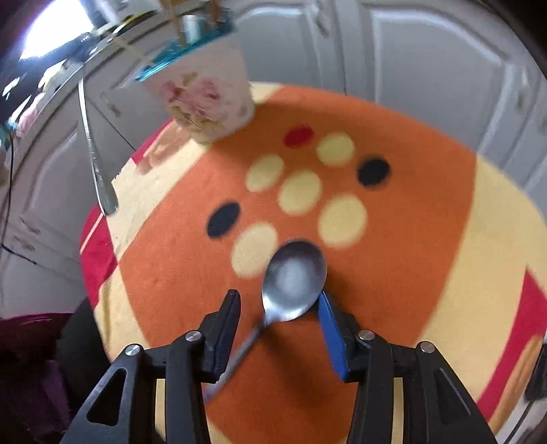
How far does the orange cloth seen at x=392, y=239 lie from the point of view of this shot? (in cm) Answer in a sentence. Judging by eye, the orange cloth seen at x=392, y=239 is 12.4cm from the camera.
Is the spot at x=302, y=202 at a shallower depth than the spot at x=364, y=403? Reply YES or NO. NO
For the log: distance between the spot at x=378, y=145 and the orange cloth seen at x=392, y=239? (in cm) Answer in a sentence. Measured point to point, the spot at x=378, y=145 and the orange cloth seen at x=392, y=239 are 9.0cm apart.
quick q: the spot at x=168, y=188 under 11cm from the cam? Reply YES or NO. NO
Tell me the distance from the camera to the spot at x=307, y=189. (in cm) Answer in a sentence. The camera depth at the spot at x=307, y=189 is 15.5cm.
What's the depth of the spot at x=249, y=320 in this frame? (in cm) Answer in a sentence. The photo places the spot at x=249, y=320 at a depth of 12.7cm.
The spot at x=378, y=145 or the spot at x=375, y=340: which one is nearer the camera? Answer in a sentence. Depth-wise, of the spot at x=378, y=145 and the spot at x=375, y=340, the nearer is the spot at x=375, y=340.
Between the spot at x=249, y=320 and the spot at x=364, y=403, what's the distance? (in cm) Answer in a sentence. As the crow flies, the spot at x=249, y=320 to the spot at x=364, y=403 is 9.3cm.
